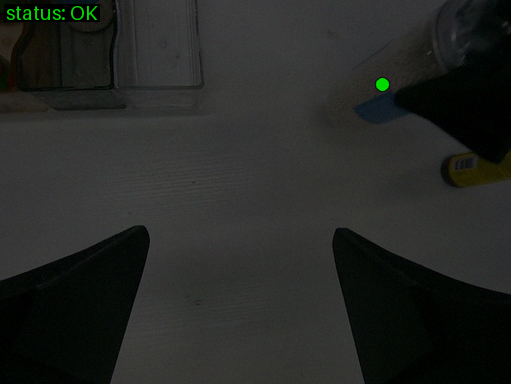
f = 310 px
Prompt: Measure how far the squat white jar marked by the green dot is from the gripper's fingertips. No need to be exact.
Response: About 0.16 m from the squat white jar marked by the green dot.

